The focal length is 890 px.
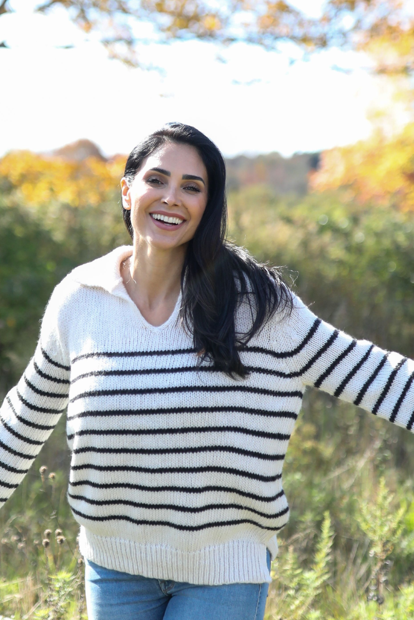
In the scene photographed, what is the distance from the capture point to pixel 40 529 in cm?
413

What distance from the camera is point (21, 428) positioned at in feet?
7.91

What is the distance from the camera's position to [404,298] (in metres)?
7.95

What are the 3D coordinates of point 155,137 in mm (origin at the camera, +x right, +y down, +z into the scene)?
(-134, -447, 2367)

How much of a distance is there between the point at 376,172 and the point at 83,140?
16.1ft

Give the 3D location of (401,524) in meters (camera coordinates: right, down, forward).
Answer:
(0.94, 1.03, 4.23)

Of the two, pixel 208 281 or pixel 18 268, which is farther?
pixel 18 268

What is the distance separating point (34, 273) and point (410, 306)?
3.17 metres

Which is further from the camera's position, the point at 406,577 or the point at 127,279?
the point at 406,577

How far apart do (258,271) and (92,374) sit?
0.50 metres

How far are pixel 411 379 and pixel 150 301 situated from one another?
2.30 ft

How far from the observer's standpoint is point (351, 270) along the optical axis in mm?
8167

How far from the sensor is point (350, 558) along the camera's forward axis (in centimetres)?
388

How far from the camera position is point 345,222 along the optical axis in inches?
370

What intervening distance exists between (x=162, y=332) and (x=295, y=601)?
1.63 metres

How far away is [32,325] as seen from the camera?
702 cm

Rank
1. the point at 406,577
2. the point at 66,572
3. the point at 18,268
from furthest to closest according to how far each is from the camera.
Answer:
the point at 18,268 > the point at 406,577 > the point at 66,572

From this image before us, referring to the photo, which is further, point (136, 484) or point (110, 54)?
point (110, 54)

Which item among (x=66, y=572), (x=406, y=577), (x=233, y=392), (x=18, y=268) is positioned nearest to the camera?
(x=233, y=392)

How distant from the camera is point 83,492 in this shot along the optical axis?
2230mm

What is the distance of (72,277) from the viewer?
2422mm

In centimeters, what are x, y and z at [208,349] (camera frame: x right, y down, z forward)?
(0, 10, 214)

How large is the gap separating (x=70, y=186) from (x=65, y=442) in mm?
5668
